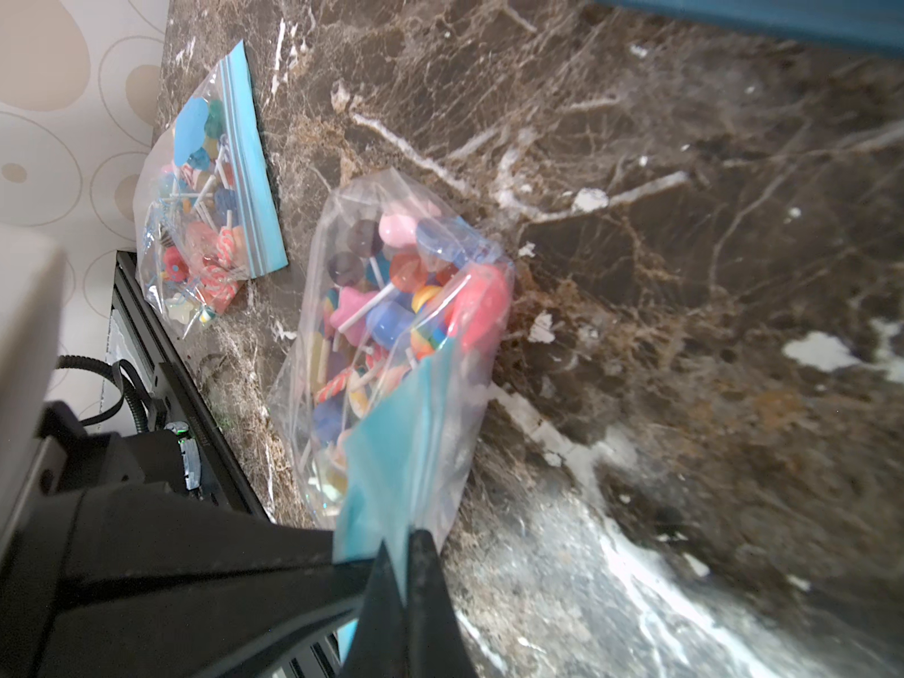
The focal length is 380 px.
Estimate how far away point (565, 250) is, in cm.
12.0
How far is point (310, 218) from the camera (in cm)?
20.9
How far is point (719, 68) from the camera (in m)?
0.095
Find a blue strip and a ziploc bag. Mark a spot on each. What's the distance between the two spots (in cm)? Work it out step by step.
Blue strip: at (263, 220), depth ~ 23.0 cm
Ziploc bag: at (211, 243), depth ~ 24.7 cm
Difference across the image ~ 4.1 cm
Depth difference = 24.7 - 23.0 = 1.7 cm
Straight-line distance = sqrt(difference across the image**2 + depth difference**2) = sqrt(4.1**2 + 1.7**2) = 4.4 cm
